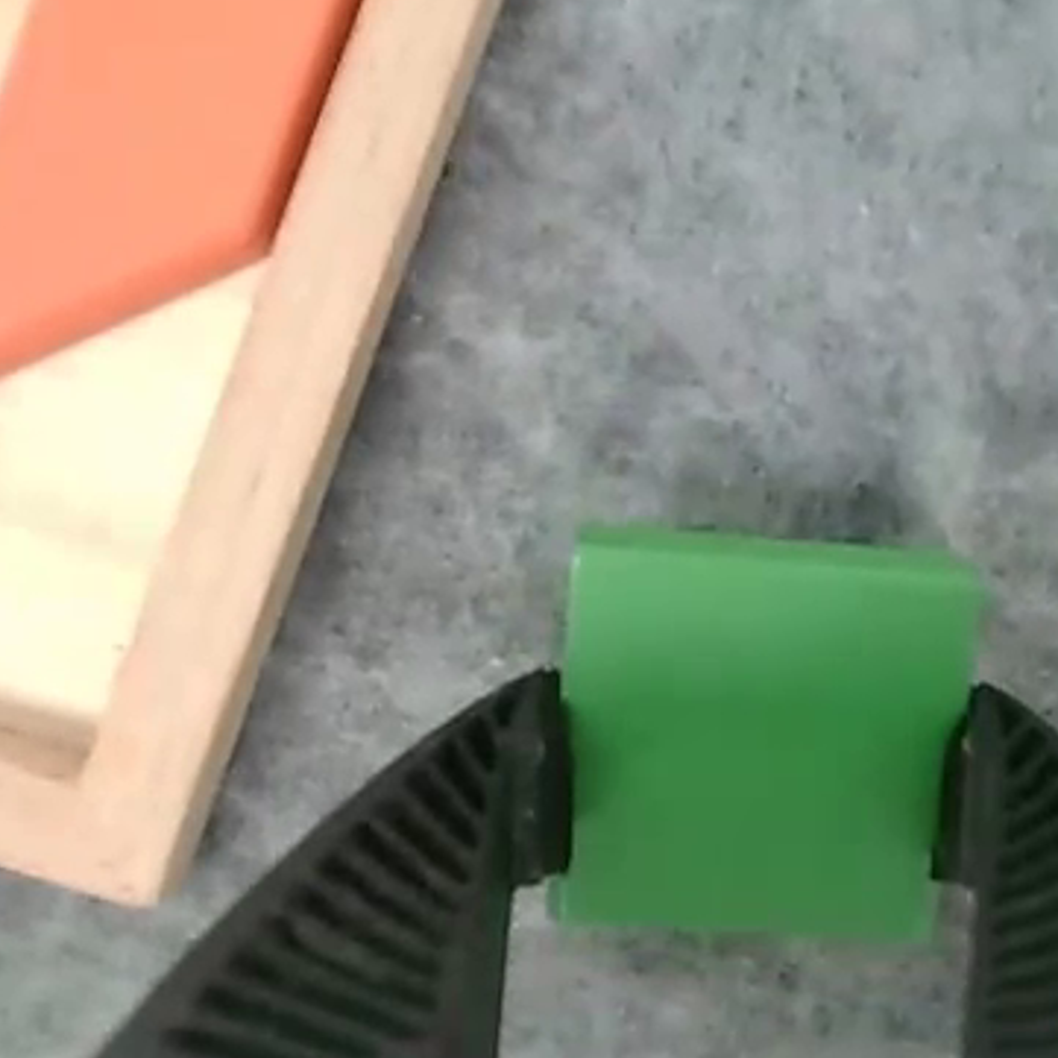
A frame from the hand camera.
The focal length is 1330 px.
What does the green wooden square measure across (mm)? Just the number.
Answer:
34
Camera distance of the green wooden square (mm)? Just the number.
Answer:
122
